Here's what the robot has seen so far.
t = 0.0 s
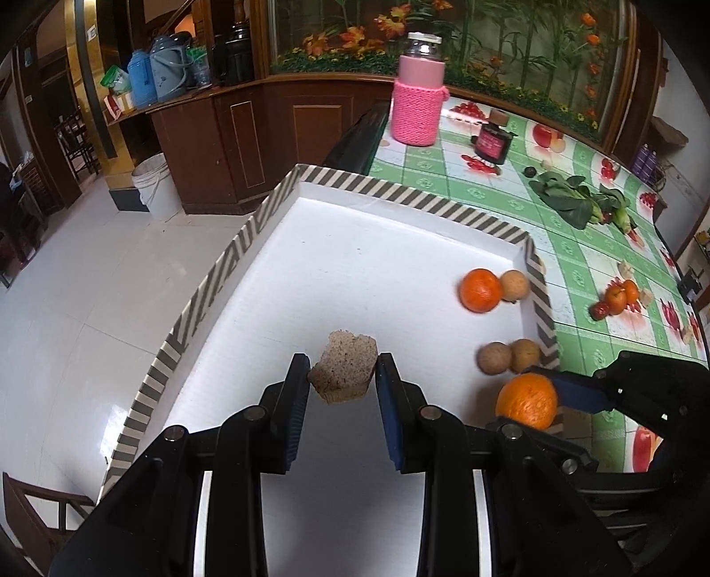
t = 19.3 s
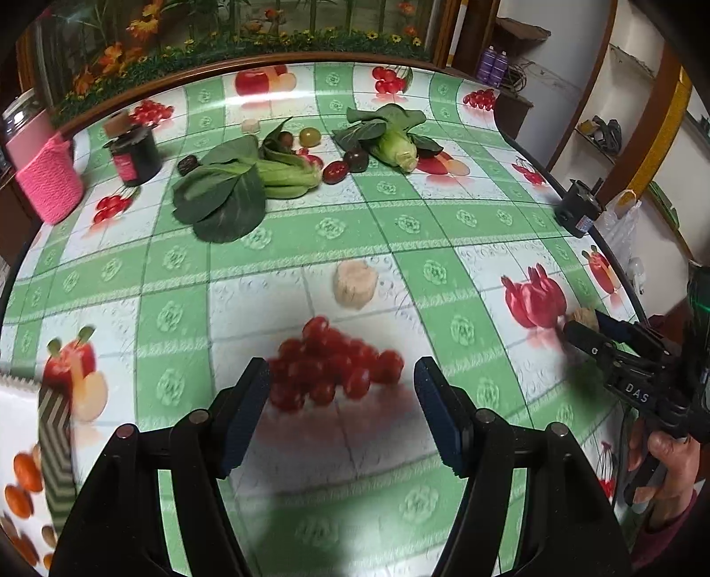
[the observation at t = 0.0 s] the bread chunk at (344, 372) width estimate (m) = 0.023
